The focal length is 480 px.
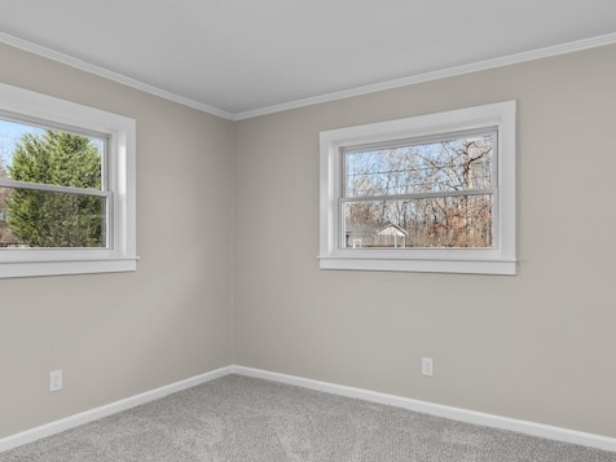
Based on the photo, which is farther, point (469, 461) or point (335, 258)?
point (335, 258)

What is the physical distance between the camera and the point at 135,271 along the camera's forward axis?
3558mm

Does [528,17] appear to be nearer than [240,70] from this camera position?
Yes

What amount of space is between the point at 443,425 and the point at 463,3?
252cm

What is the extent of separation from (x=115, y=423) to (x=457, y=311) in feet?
7.95

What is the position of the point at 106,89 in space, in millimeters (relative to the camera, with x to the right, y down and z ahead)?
(-1403, -980, 3387)

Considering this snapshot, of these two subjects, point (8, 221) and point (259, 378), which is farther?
point (259, 378)

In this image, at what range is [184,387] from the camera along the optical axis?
3897mm

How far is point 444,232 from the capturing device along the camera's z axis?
3488mm

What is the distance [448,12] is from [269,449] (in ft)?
8.52

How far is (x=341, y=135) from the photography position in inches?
150

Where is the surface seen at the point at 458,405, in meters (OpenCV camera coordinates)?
(1.04, 1.20, 3.26)

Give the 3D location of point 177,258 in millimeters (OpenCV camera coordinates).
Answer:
(-1060, 225, 3911)

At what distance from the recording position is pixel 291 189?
4.08m

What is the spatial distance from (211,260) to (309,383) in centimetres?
135

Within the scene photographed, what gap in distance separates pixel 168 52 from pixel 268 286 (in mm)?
2053

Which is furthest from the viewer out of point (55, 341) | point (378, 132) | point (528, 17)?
point (378, 132)

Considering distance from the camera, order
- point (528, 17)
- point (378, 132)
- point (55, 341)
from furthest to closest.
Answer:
point (378, 132), point (55, 341), point (528, 17)

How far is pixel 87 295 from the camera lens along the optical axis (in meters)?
3.25

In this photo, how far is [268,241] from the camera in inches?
166

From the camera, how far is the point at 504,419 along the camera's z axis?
3069 mm

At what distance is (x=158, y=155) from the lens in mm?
3759

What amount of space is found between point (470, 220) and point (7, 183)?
298cm
